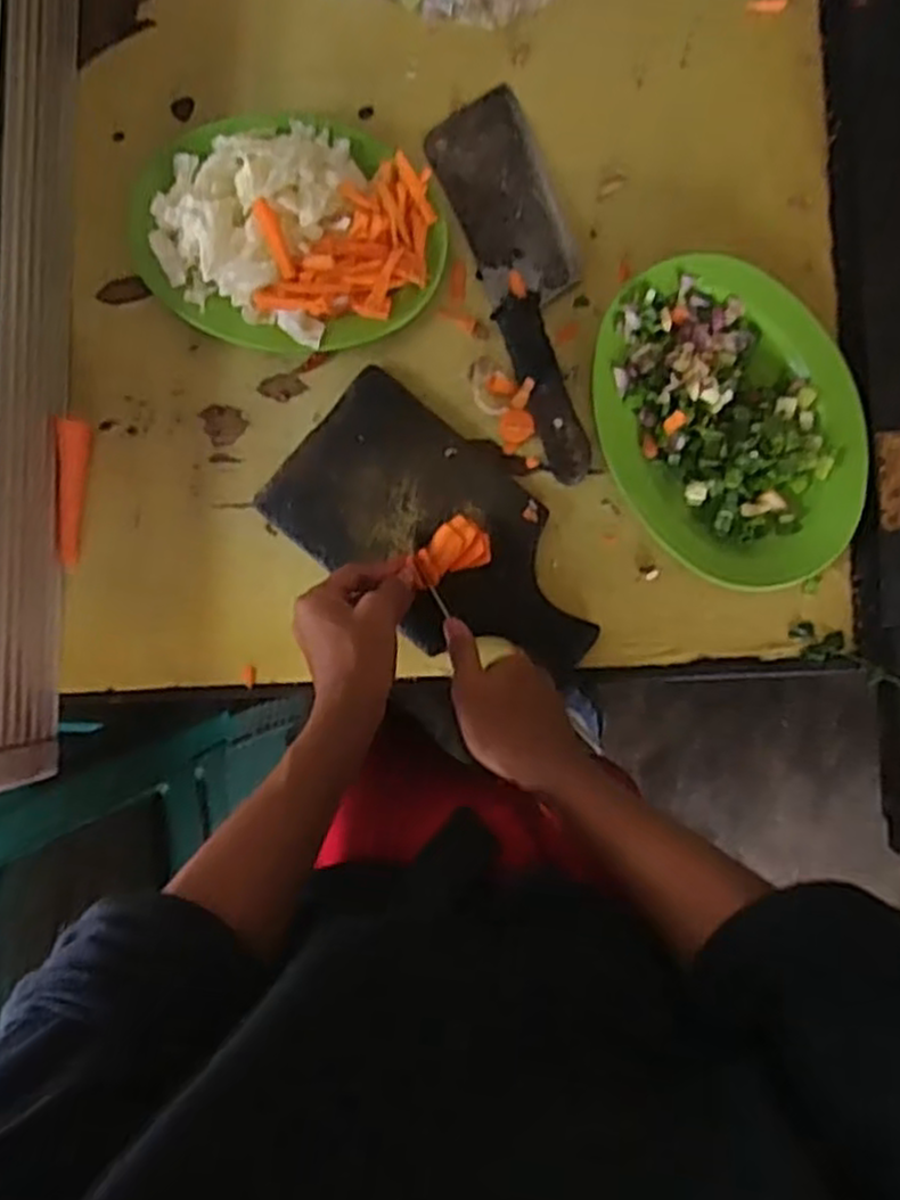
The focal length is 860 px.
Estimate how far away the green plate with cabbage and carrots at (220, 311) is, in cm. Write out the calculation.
Endpoints: (127, 237), (449, 237)
Real size ≈ 24.9 cm
Apparent size = 449 − 127 = 322 px
Depth = focal length × real size / apparent size = 860 × 24.9 / 322 = 66.5 cm
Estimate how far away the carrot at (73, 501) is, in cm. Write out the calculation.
Endpoints: (71, 417), (71, 567)
Real size ≈ 11.5 cm
Apparent size = 567 − 417 = 150 px
Depth = focal length × real size / apparent size = 860 × 11.5 / 150 = 65.9 cm
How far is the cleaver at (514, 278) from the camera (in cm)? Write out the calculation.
Endpoints: (453, 112), (591, 471)
Real size ≈ 29.6 cm
Apparent size = √((591 − 453)² + (471 − 112)²) = 385 px
Depth = focal length × real size / apparent size = 860 × 29.6 / 385 = 66.1 cm
